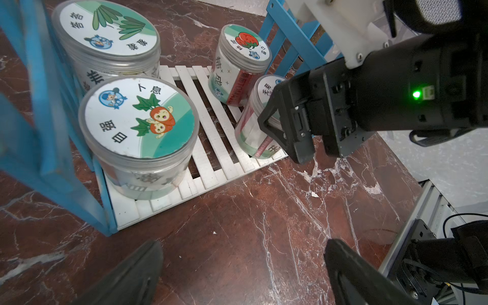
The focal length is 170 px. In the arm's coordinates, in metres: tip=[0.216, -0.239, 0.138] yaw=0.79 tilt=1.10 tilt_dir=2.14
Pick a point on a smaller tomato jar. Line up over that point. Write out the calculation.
Smaller tomato jar: at (243, 54)
Going straight down, the gripper lands at: (197, 261)
Gap right in the image ≈ 0.008 m
Gap up in the image ≈ 0.225 m
Image right, in the arm's axes = (cos(yaw), sin(yaw)) = (cos(0.79), sin(0.79)) = (0.704, 0.710)
Image up, in the arm's axes = (-sin(yaw), cos(yaw)) = (-0.710, 0.704)
Move = gap right × image right + gap up × image up = 0.008 × (0.704, 0.710) + 0.225 × (-0.710, 0.704) = (-0.154, 0.164) m
New position = tip + move = (0.216, -0.239) + (-0.154, 0.164) = (0.062, -0.075) m
Distance to move = √((-0.154)² + 0.164²) = 0.225 m
Already lined up (within 0.02 m)? 0.225 ≥ 0.02, so no
